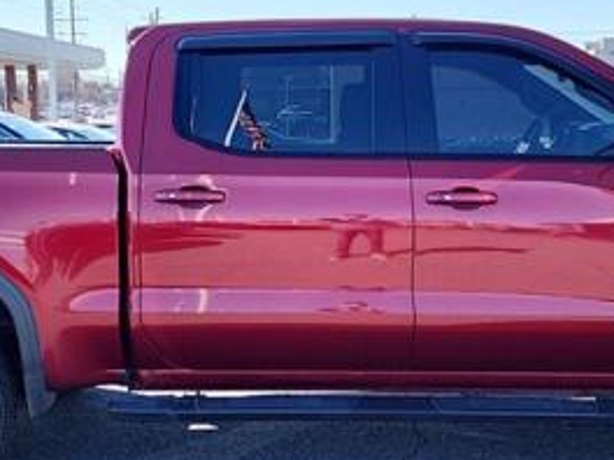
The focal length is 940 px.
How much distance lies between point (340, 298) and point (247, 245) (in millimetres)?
449

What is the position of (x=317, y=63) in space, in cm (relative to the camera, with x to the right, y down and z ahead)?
(5, -73, 411)

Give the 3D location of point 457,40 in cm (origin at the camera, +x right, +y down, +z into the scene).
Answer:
(66, -83, 411)

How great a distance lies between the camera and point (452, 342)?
3.96m

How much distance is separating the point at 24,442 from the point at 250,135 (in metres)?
2.17

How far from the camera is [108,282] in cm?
397

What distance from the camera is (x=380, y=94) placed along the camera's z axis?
4040mm

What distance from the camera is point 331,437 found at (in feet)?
16.0

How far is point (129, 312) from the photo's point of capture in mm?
3999

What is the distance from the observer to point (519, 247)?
386 centimetres

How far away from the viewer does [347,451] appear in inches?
184

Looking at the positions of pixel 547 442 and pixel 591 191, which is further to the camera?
pixel 547 442

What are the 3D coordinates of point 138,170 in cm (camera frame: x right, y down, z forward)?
(-70, -25, 396)

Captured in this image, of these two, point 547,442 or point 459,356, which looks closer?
point 459,356

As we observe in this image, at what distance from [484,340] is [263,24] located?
5.55 feet

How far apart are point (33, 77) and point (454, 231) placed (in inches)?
2570

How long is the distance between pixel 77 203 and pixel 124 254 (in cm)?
29

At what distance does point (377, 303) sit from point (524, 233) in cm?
67

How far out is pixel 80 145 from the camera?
419 cm

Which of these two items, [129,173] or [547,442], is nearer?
[129,173]

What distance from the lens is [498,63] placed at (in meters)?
4.08
